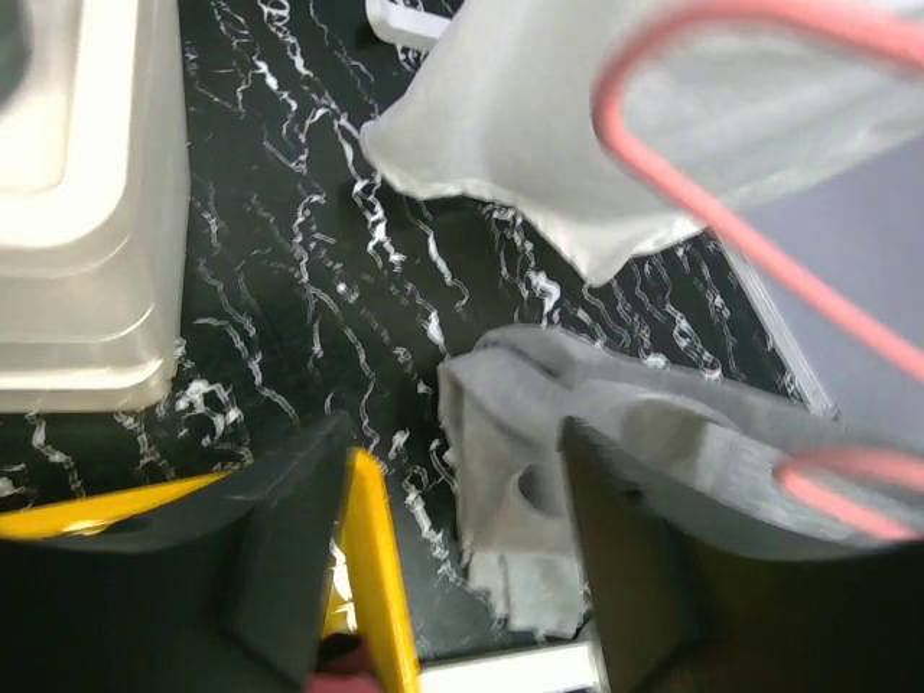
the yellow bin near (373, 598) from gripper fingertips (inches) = 10
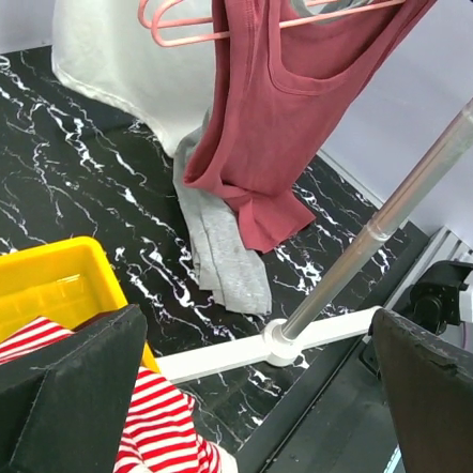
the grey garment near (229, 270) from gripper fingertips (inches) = 17
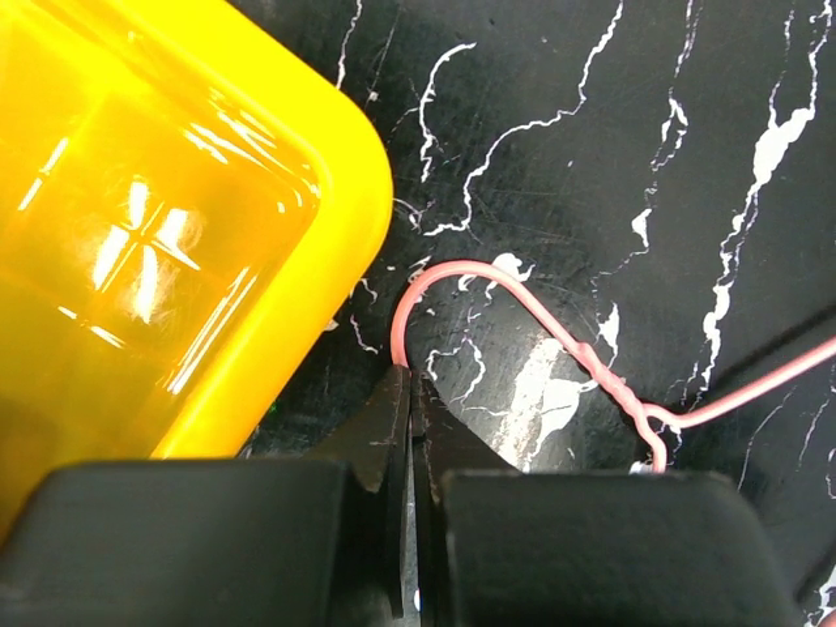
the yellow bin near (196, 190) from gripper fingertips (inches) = 3
